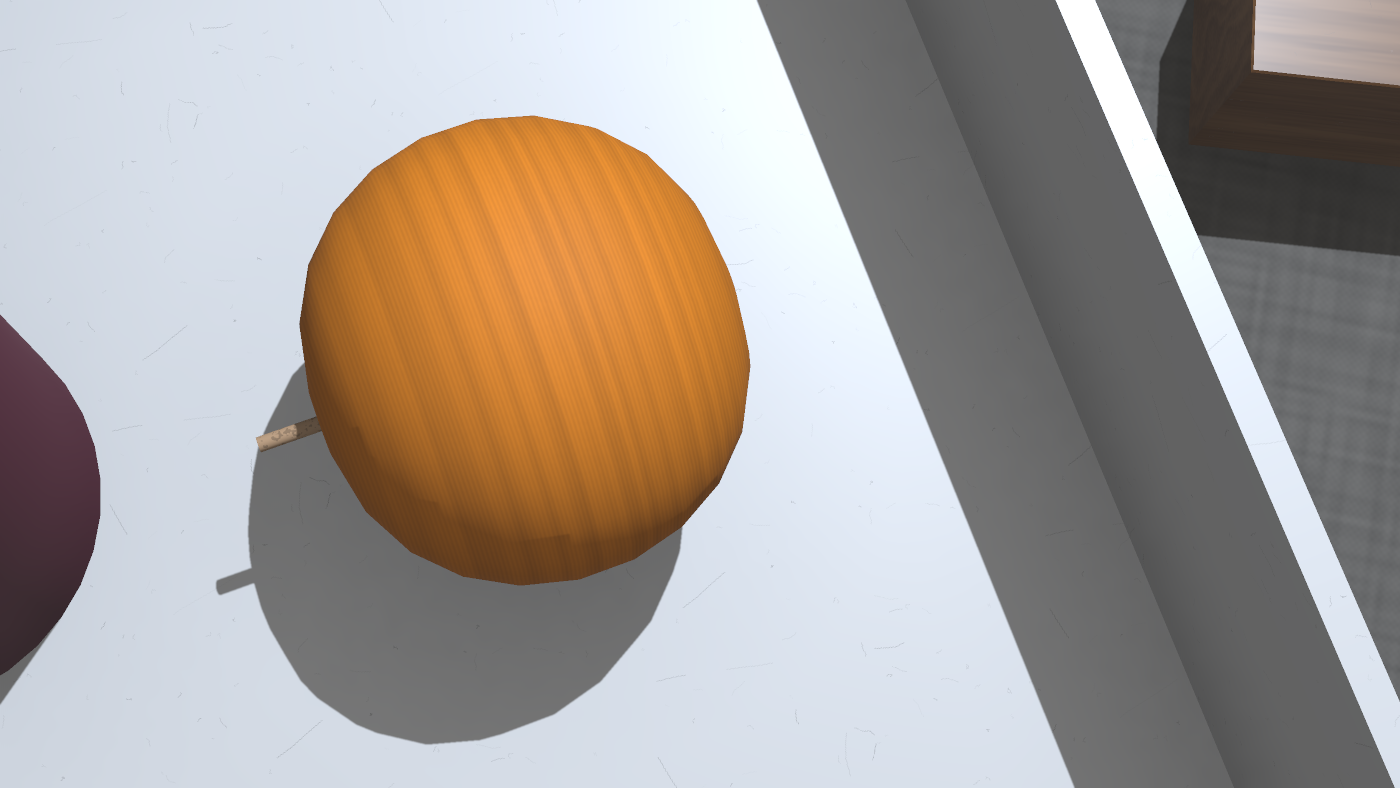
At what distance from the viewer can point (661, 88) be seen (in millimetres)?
408

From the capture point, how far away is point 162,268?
0.40 metres

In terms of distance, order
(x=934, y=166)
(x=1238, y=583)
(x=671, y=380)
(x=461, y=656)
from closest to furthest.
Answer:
(x=671, y=380) < (x=1238, y=583) < (x=461, y=656) < (x=934, y=166)

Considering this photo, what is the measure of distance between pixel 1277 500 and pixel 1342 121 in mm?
101

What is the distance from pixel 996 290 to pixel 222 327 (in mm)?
139

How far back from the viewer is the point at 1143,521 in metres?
0.39

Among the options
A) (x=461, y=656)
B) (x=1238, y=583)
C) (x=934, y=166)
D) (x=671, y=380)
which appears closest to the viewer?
(x=671, y=380)

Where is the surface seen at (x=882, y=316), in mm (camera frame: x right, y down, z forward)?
(33, -14, 402)

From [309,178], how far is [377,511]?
0.273 ft

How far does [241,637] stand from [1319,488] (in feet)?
0.64

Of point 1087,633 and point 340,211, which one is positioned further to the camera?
point 1087,633

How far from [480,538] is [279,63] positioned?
0.382ft

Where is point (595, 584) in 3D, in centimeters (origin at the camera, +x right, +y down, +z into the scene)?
(-1.8, 3.3, 38.8)

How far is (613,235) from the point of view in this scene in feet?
1.07

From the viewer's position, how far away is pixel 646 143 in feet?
1.33

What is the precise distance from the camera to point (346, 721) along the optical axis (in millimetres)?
380

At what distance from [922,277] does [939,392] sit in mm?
21

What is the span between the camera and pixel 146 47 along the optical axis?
403 mm

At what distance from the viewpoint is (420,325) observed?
1.057 feet

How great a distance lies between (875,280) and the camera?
1.322ft

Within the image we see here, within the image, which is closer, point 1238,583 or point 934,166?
point 1238,583

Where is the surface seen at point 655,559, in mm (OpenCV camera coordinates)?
(-8, 29, 389)
